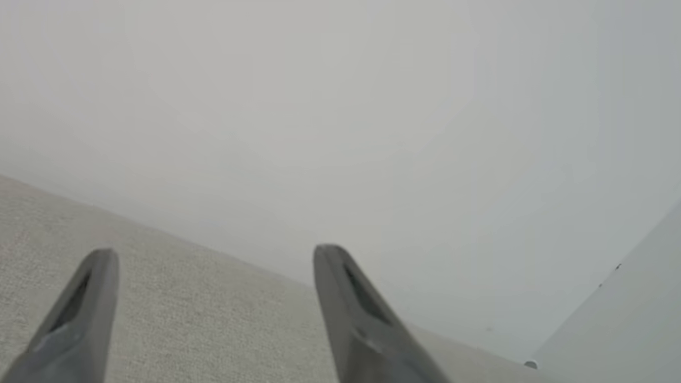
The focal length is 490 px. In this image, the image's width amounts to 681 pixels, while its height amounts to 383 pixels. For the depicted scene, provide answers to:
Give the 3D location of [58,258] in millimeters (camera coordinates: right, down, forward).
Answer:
(-205, 50, 326)

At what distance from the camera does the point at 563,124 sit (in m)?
0.706

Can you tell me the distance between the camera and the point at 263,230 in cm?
66.3

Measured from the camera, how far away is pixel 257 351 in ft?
1.122

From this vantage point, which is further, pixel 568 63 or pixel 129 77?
pixel 568 63

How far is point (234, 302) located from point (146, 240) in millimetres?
96

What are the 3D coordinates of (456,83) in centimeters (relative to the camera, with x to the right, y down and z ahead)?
(13.5, -13.0, 63.8)

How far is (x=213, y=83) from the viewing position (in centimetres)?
55.4

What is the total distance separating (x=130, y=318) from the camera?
31.0 cm

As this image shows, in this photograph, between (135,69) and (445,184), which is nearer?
(135,69)

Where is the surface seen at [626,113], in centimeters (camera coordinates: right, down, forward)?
(35.8, -10.0, 72.1)

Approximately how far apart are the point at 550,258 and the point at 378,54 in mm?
414

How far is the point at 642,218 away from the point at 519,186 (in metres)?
0.189

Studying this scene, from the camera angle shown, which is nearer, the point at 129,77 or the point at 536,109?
the point at 129,77

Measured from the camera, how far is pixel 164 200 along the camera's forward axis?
0.602 metres

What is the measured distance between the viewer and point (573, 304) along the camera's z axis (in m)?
0.843

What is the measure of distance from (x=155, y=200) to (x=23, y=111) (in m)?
0.192

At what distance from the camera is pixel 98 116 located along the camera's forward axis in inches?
20.89

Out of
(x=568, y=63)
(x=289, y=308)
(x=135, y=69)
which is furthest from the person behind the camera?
(x=568, y=63)

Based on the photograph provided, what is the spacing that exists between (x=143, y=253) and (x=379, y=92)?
1.169 feet

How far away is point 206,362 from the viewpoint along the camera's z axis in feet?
1.015

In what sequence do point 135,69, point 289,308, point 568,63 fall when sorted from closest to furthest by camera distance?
point 289,308
point 135,69
point 568,63

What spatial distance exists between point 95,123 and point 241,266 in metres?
0.268
